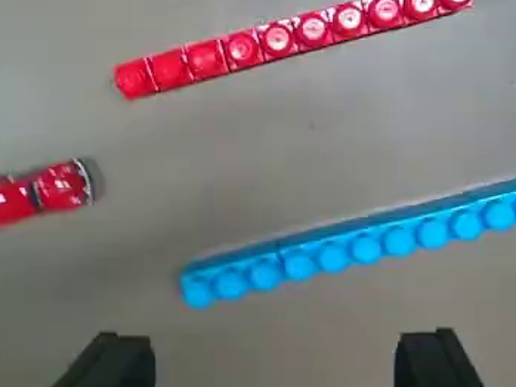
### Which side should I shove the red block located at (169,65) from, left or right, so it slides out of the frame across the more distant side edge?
left

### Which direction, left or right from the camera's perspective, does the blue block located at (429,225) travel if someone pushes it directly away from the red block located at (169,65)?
right

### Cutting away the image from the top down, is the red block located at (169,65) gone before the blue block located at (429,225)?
yes

